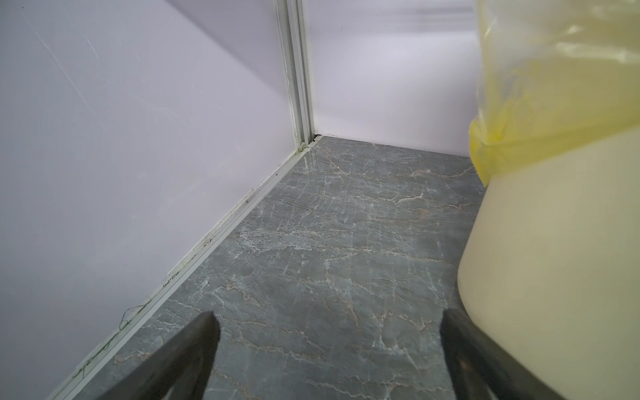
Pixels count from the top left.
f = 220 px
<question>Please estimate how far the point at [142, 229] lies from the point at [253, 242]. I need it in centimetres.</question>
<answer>Looks like 12.8 centimetres.</answer>
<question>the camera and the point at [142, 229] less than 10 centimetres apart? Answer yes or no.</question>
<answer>no</answer>
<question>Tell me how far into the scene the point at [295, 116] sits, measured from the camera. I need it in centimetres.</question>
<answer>I'd estimate 48.0 centimetres.</answer>
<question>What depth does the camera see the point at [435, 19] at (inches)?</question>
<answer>I'd estimate 12.9 inches.</answer>
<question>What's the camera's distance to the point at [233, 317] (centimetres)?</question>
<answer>Looks like 21.2 centimetres.</answer>
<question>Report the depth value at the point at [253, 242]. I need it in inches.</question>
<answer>Its depth is about 10.9 inches.</answer>
